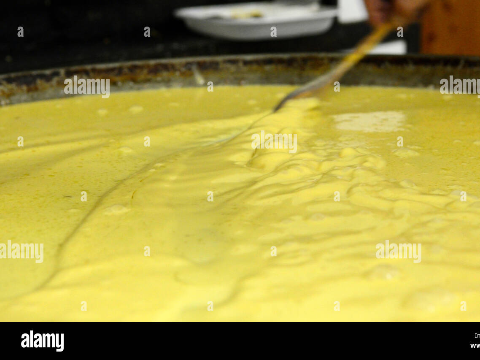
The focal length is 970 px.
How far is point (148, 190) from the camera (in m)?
0.832
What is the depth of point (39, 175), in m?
0.871
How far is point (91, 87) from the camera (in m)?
1.090
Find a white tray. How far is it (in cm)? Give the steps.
Pixel: (260, 25)
Edge pixels: (175, 16), (333, 19)
Span in pixels = sqrt((333 - 175)^2 + (19 - 16)^2) = 158 px
True span ≈ 25.0 cm
Depth = focal length * true span / span in pixels = 970 * 25.0 / 158 = 153.5 cm
